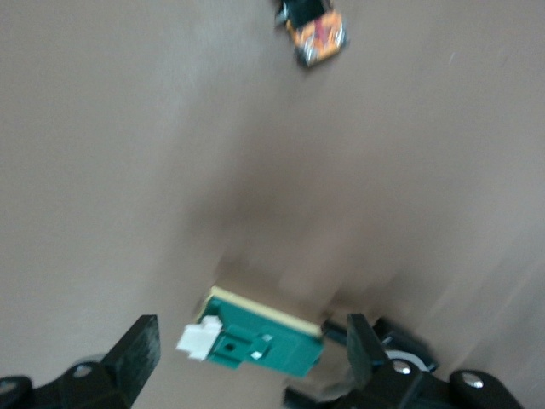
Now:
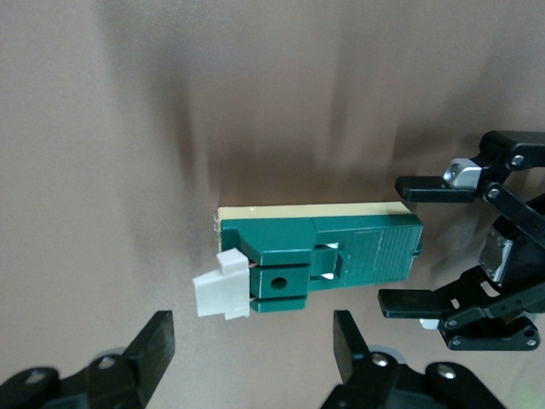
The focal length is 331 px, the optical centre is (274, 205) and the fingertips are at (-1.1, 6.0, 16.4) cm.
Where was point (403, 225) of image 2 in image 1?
[313, 342]
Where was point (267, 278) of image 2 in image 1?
[225, 341]
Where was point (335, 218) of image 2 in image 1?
[277, 321]
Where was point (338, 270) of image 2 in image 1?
[265, 353]
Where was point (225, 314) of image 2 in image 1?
[191, 353]
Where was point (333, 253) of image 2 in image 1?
[266, 342]
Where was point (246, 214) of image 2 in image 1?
[227, 296]
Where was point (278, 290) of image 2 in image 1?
[226, 351]
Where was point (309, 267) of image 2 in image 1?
[250, 345]
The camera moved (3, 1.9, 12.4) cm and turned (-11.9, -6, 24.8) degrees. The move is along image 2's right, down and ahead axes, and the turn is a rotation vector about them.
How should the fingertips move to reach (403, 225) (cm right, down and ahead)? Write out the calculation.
Match in image 1: (313, 342)
Lens distortion: small
With the camera's turn undone = (313, 342) rotated by (11.9, 6, -24.8) degrees = (383, 236)
Shift in x = 383 - 403 = -20 px
Pixels from centre = 383 - 274 = 109 px
Depth = (focal length * move right - pixels from centre * move ahead) / shift = (331 * 3 - 109 * 12.4) / (-20) = (993 - 1351.6) / (-20) = -358.6 / (-20) = 17.9 cm
Right of the camera = (x - centre x) * depth / focal length = (403 - 274) * 17.9 / 331 = 7.0 cm
Down from the camera = (y - centre y) * depth / focal length = (225 - 205) * 17.9 / 331 = 1.1 cm
Offset = (right, down, depth) - fingertips = (7.0, 1.1, 17.9) - (-1.1, 6.0, 16.4) = (8.1, -4.9, 1.5) cm
Would the fingertips close on that exact spot? no
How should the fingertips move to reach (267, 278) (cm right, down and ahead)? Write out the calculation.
Match in image 1: (225, 341)
Lens distortion: small
With the camera's turn undone = (225, 341) rotated by (11.9, 6, -24.8) degrees = (304, 268)
Shift in x = 304 - 267 = 37 px
Pixels from centre = 304 - 274 = 30 px
Depth = (focal length * move right - pixels from centre * move ahead) / shift = (331 * 3 - 30 * 12.4) / 37 = (993 - 372) / 37 = 621 / 37 = 16.8 cm
Right of the camera = (x - centre x) * depth / focal length = (267 - 274) * 16.8 / 331 = -0.4 cm
Down from the camera = (y - centre y) * depth / focal length = (278 - 205) * 16.8 / 331 = 3.7 cm
Offset = (right, down, depth) - fingertips = (-0.4, 3.7, 16.8) - (-1.1, 6.0, 16.4) = (0.7, -2.3, 0.4) cm
Would the fingertips close on that exact spot? no
